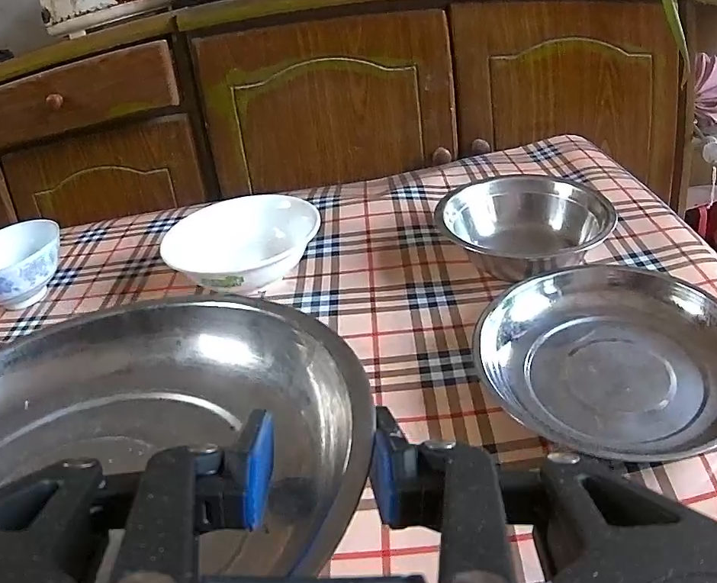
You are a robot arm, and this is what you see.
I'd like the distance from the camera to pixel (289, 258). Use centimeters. 48.7 centimeters
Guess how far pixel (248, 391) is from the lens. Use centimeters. 18.6 centimeters
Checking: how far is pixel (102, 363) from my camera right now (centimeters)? 20.0 centimeters
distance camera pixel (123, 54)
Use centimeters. 73.1 centimeters
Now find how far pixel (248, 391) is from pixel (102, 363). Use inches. 2.4 inches
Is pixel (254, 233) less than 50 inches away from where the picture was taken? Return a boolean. True
